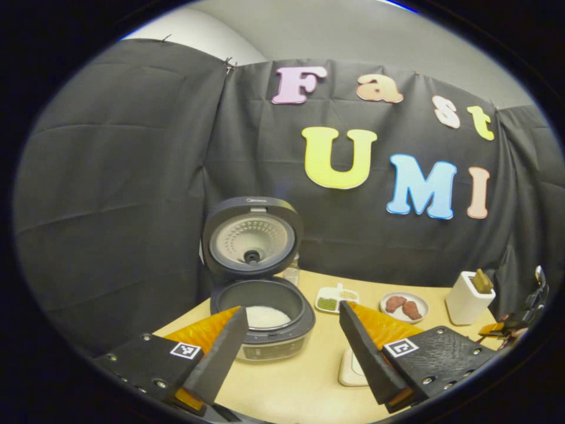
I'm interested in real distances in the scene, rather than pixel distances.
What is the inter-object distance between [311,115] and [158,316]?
1.448m

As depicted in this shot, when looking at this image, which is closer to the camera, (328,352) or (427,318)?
(328,352)

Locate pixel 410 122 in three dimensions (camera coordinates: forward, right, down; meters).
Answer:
(0.658, 0.613, -0.503)

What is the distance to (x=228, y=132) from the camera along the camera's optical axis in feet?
3.037

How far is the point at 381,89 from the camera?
26.29 inches

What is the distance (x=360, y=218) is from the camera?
828 millimetres

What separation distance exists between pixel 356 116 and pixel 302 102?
29.3 centimetres

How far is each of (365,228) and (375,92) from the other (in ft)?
2.643

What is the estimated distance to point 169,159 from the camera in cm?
77.4

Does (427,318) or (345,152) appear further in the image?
(345,152)

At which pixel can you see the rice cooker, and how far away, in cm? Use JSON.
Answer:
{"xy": [262, 329], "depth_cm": 31.2}

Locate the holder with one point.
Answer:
[468, 305]

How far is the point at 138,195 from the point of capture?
0.661 meters

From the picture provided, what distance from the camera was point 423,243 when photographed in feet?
2.429

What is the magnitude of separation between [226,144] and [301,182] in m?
0.480

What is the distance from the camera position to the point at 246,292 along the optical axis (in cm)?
49.3

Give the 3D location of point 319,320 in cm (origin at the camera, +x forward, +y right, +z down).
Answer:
(52.7, 12.0, 41.6)

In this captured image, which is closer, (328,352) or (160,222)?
(328,352)

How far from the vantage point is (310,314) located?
14.86 inches
